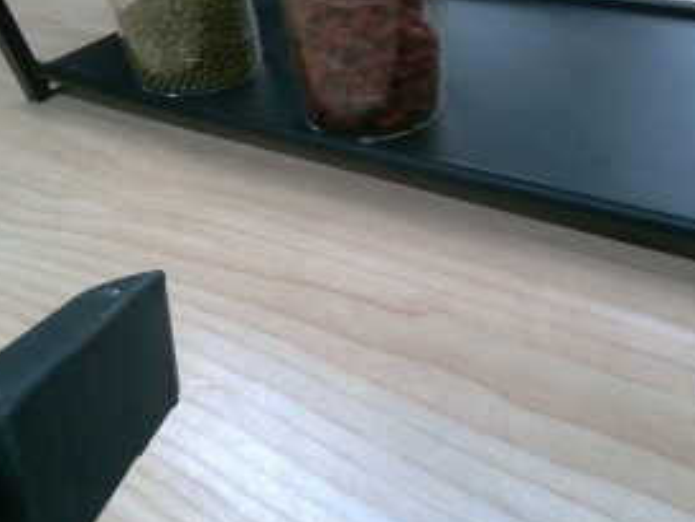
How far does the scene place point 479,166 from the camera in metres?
0.204

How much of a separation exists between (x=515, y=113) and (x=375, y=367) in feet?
0.443

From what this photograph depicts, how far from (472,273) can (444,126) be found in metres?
0.078

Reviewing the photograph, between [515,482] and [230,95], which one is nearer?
[515,482]

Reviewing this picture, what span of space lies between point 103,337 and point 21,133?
257 mm

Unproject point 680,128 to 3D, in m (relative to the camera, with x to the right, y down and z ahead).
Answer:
(0.133, -0.053, 0.209)

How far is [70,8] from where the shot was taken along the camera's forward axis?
0.427m

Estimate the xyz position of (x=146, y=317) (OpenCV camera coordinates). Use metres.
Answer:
(-0.029, 0.008, 0.084)

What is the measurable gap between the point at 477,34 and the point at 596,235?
0.160 metres

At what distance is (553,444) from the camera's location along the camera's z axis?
13.4cm

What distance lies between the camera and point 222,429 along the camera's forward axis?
0.149m

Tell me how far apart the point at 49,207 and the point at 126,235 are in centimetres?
4.3

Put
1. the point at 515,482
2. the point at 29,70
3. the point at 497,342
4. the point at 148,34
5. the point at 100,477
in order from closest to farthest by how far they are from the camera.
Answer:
the point at 100,477, the point at 515,482, the point at 497,342, the point at 148,34, the point at 29,70

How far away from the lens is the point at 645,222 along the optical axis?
0.552 ft

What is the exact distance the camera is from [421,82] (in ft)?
0.718

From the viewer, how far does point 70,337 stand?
7.1 cm

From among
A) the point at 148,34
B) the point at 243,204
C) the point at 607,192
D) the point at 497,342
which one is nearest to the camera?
the point at 497,342

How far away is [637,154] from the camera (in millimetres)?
200

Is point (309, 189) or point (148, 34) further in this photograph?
point (148, 34)

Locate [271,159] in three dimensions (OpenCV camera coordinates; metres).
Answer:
(-0.033, -0.044, 0.243)

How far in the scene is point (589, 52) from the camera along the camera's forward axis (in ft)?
0.873

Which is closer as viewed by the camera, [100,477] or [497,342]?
[100,477]

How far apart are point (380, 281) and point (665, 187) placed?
0.106 meters
